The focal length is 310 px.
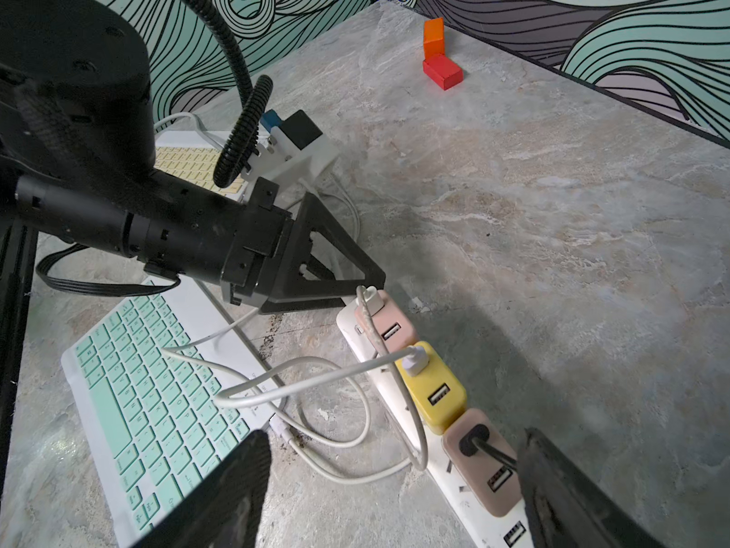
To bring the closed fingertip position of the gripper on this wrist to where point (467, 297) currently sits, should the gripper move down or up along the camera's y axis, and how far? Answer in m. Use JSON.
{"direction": "up", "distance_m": 0.031}

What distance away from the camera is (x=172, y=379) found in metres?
0.31

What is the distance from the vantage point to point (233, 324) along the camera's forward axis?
0.32m

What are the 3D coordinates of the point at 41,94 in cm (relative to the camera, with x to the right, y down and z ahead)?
(-12.8, -6.6, 13.1)

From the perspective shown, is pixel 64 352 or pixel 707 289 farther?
pixel 64 352

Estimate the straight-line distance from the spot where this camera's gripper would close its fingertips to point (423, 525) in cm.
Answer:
14.9

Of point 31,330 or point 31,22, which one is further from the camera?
point 31,330

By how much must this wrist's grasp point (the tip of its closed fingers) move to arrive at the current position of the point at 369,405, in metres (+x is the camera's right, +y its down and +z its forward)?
(-0.003, 0.046, 0.148)

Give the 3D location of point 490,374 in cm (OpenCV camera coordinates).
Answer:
(9.5, 7.0, 22.5)

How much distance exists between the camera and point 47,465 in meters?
0.31

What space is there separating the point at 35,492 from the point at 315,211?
35.0 cm

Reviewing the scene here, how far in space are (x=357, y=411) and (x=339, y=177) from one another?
0.25m

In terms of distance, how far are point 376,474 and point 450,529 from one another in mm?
56

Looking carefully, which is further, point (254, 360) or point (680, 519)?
point (254, 360)

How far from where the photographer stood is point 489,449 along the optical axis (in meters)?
0.14

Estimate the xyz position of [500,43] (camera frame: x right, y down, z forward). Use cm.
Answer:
(20.6, -32.5, 44.7)

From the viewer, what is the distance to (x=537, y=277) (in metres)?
0.25

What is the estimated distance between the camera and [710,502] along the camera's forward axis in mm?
161

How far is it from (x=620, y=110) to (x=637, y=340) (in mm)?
238

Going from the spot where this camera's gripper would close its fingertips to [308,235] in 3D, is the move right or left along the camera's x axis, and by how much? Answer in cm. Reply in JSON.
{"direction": "left", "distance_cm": 4.5}

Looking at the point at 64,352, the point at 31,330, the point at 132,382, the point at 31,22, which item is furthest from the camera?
the point at 31,330

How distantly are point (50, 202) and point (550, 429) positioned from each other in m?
0.33

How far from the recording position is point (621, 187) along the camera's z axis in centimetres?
26.0

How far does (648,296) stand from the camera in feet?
0.71

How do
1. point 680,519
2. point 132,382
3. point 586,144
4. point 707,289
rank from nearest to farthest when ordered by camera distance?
point 680,519 < point 707,289 < point 586,144 < point 132,382

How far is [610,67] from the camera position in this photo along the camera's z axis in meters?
0.34

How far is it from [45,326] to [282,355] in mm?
340
